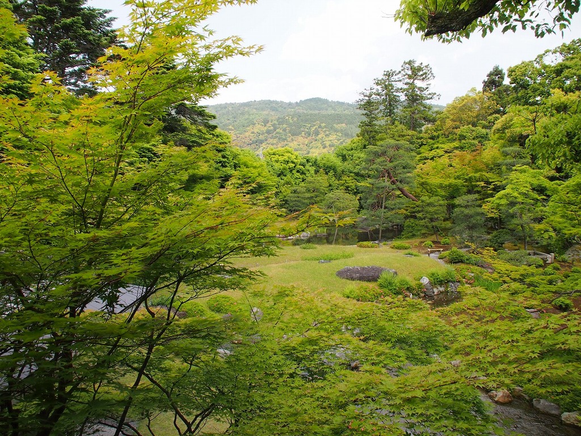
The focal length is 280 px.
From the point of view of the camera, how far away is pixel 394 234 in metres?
20.1

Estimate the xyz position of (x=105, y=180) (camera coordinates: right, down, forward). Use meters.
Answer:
(-1.40, -0.28, 2.12)

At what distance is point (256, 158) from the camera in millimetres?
22828

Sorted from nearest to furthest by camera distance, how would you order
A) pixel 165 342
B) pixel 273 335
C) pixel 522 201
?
pixel 165 342 → pixel 273 335 → pixel 522 201

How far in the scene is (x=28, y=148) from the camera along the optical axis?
1925 millimetres

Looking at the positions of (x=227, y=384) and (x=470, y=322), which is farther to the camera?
(x=470, y=322)

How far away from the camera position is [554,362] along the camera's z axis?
102 inches

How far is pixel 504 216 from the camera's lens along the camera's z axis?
1308 centimetres

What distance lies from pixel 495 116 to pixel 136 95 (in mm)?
26876

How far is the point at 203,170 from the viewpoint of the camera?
2682 millimetres

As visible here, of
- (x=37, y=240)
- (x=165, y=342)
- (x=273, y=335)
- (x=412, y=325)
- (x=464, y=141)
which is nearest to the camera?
(x=37, y=240)

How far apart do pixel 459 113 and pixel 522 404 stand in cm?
2553

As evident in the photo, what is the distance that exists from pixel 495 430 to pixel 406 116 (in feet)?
99.4

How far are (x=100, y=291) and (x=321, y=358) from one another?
248cm

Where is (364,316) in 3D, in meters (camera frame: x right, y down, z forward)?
(1.07, 1.43, 4.03)

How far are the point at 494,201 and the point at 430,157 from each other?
1207cm

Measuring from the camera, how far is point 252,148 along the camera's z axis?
160 ft

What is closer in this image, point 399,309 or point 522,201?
point 399,309

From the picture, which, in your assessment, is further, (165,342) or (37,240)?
(165,342)

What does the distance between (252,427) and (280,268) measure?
9.38m

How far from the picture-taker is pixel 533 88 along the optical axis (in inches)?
603

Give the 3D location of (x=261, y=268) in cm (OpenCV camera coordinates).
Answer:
(-119, 207, 1133)

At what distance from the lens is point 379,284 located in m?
9.97
